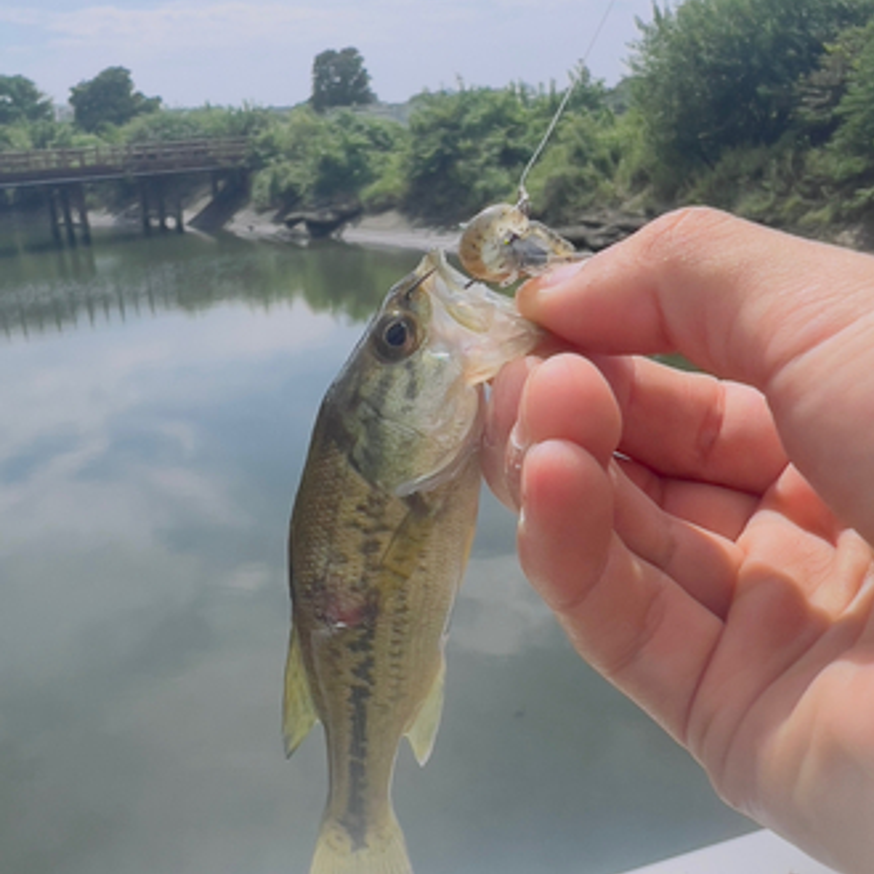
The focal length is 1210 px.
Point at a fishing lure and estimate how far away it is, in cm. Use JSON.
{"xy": [511, 245], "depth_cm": 20.0}
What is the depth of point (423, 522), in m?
0.188
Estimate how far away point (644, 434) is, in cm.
22.3
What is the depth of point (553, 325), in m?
0.192
